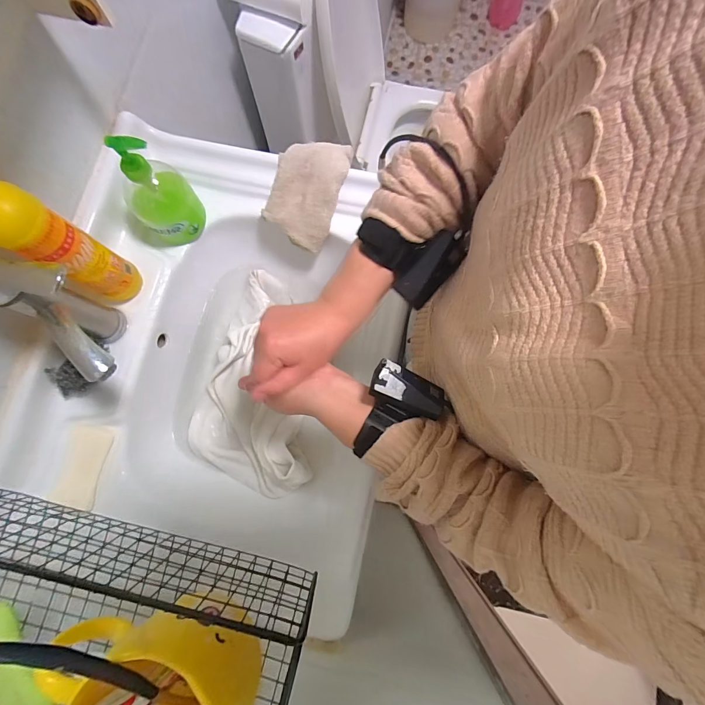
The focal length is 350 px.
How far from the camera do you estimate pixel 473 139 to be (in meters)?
0.279

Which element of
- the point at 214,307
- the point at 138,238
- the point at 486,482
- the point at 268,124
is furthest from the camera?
the point at 268,124

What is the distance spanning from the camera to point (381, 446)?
0.317m

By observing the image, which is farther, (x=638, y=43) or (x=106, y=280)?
(x=106, y=280)

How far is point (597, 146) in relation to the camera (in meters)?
0.165

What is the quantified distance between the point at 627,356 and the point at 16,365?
620mm

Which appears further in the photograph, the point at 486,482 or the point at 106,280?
the point at 106,280

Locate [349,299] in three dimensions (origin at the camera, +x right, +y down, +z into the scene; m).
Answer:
(-0.003, -0.052, 0.345)

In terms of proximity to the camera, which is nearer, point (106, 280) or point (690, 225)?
point (690, 225)

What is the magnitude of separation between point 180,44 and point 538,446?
2.917 feet

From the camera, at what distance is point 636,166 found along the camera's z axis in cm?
16.0

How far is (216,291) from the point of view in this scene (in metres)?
0.612

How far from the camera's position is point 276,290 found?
617 mm

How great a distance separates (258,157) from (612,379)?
545 millimetres

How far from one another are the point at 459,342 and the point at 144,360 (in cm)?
45.9

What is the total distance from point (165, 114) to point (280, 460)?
764 mm

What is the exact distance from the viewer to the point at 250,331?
22.69 inches

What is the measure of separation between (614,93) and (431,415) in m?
0.247

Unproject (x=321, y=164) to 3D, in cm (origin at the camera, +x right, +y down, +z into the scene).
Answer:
(-4.5, -27.1, 50.9)

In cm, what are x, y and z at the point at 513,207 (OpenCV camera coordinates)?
(9.4, -8.4, 20.5)

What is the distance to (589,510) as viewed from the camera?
0.175 meters

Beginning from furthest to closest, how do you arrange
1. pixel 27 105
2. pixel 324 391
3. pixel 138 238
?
pixel 138 238 > pixel 27 105 > pixel 324 391

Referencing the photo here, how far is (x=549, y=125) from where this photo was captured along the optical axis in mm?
191
